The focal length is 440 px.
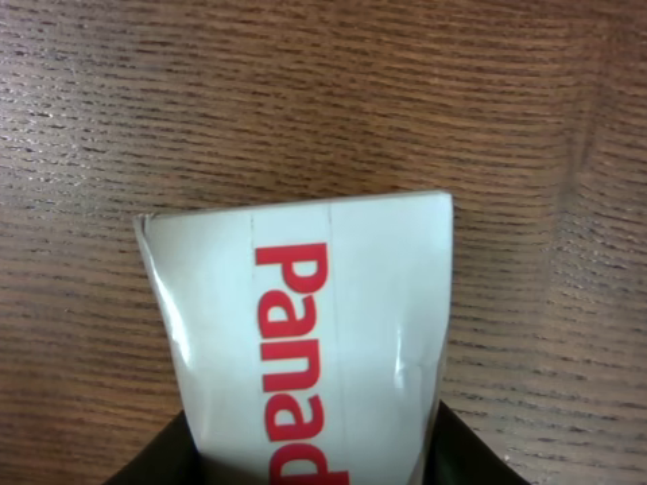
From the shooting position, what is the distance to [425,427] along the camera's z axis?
0.067 meters

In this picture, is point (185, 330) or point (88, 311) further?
point (88, 311)

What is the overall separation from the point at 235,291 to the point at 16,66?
7.5cm

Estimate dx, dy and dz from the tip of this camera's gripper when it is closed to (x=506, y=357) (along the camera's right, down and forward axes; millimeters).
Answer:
(41, -8, 4)

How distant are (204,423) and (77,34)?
82 mm

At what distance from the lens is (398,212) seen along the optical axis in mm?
61

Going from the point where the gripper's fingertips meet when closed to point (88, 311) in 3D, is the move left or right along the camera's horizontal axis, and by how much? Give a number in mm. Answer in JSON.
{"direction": "left", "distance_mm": 54}

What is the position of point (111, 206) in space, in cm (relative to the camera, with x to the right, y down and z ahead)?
(-4.6, -0.8, 9.6)

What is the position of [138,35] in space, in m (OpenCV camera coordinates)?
(-0.039, -0.043, 0.091)

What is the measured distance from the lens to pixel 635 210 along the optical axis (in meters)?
0.094

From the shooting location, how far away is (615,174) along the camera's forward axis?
9.3cm

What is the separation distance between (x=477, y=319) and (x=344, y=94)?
0.058 m

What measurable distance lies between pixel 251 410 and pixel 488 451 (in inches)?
1.38

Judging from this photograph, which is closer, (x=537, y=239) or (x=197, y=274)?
(x=197, y=274)

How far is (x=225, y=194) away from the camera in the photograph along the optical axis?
0.095 m

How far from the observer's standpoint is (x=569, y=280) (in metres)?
0.096

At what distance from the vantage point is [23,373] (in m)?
0.102

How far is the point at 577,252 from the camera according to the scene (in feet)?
0.313

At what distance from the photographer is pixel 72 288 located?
0.099 meters

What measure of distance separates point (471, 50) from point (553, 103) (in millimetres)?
21

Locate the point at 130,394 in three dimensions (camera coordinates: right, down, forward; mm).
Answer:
(-45, 35, 102)

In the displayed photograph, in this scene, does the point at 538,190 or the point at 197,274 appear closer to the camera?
the point at 197,274

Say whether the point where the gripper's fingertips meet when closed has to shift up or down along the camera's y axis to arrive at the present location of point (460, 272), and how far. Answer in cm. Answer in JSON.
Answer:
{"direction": "up", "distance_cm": 2.8}

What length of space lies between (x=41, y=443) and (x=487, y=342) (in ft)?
0.354

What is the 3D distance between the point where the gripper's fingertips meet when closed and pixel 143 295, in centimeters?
4.7
